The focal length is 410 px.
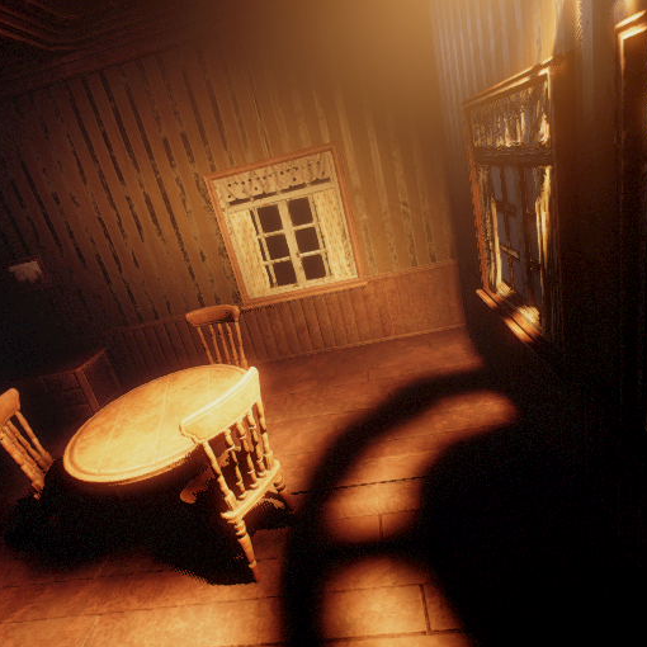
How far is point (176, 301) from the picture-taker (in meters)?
5.22

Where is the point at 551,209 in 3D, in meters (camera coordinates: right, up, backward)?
(1.21, 0.61, -2.15)

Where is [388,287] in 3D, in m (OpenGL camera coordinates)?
(0.79, 0.45, -4.94)

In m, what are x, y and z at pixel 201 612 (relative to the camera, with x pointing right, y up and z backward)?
(-0.72, -1.69, -2.46)

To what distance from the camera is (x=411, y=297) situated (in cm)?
497

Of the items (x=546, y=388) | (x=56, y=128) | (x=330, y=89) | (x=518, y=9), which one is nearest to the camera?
(x=518, y=9)

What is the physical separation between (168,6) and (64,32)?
3.27 feet

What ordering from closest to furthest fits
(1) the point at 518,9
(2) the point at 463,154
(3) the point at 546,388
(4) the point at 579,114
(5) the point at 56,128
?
1. (4) the point at 579,114
2. (1) the point at 518,9
3. (3) the point at 546,388
4. (2) the point at 463,154
5. (5) the point at 56,128

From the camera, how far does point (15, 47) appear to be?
367 centimetres

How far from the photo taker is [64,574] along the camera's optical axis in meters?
2.95

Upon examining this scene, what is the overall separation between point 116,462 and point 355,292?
3186mm

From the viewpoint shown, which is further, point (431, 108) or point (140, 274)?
point (140, 274)

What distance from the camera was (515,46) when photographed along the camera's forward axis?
7.37 ft

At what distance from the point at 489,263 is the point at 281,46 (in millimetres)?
3050

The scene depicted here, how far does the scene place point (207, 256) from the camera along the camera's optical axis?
4.96m

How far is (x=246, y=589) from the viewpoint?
253cm

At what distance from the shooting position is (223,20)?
3.94 metres

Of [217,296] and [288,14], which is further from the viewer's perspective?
[217,296]

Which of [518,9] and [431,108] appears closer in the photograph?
[518,9]

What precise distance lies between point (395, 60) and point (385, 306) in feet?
8.78

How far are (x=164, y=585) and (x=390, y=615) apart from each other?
1.46 m

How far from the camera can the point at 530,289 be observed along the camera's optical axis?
289 cm

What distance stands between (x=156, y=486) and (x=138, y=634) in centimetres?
130
